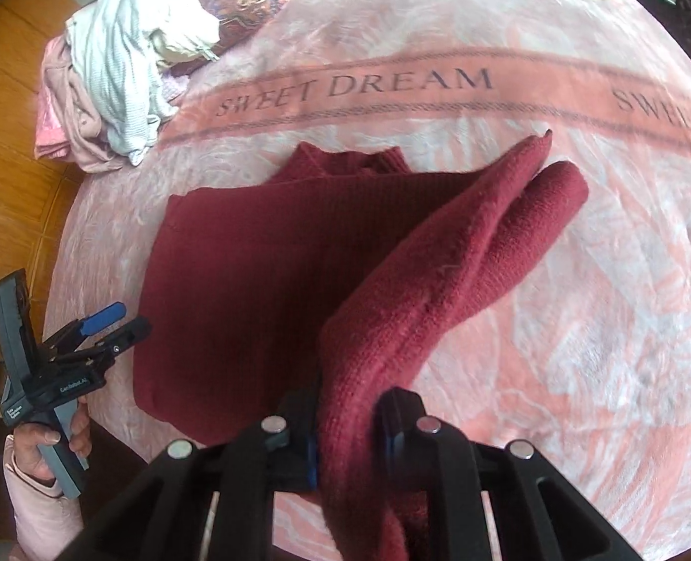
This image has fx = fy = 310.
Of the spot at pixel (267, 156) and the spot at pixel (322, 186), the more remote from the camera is the spot at pixel (267, 156).
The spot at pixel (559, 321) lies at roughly 203 mm from the camera.
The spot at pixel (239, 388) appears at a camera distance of 252 mm.
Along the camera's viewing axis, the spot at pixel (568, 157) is 229 mm out.
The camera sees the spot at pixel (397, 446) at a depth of 76 mm.
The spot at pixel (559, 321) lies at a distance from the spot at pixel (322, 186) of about 233 mm.
